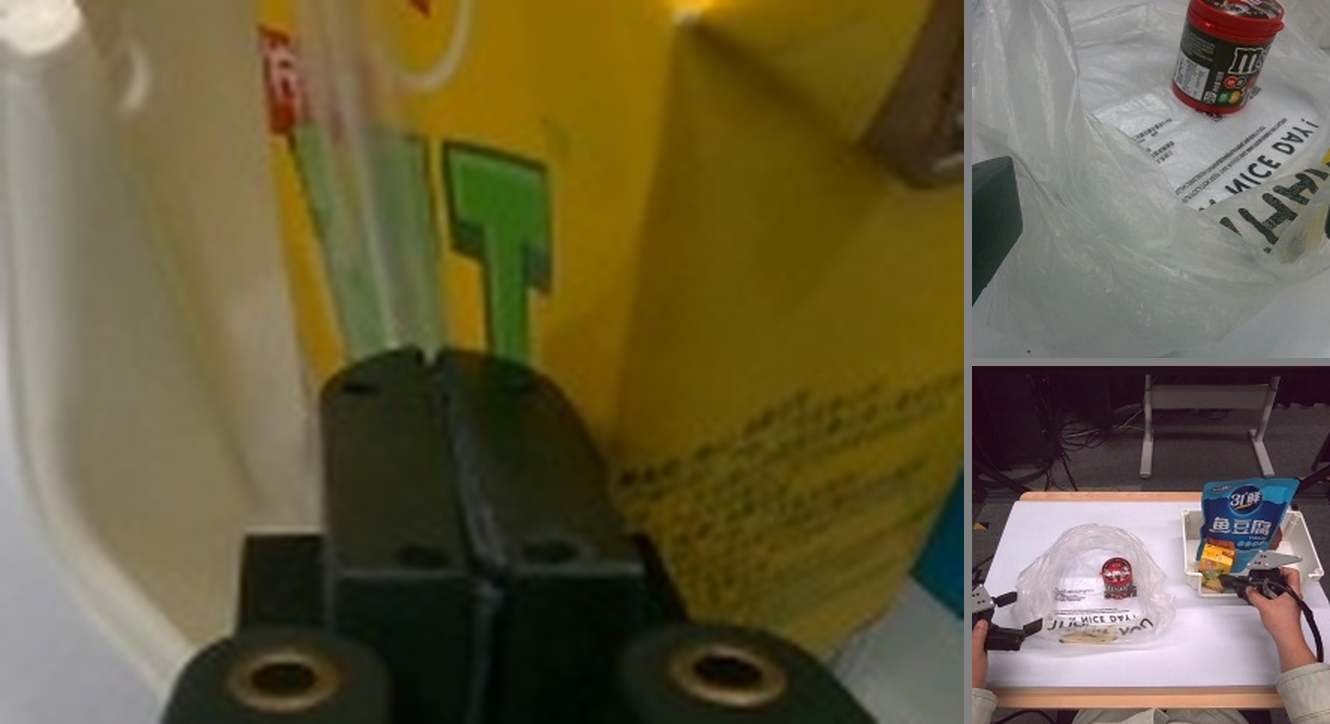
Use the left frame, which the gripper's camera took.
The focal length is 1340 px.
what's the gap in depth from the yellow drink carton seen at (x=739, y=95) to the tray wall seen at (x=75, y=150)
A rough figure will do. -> approx. 4 cm
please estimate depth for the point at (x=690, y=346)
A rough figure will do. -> approx. 8 cm
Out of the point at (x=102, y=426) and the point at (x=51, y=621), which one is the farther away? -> the point at (x=51, y=621)
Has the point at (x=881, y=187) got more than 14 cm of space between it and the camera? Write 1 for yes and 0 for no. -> 0
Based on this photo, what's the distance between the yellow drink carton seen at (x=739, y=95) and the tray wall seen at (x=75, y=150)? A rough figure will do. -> approx. 7 cm
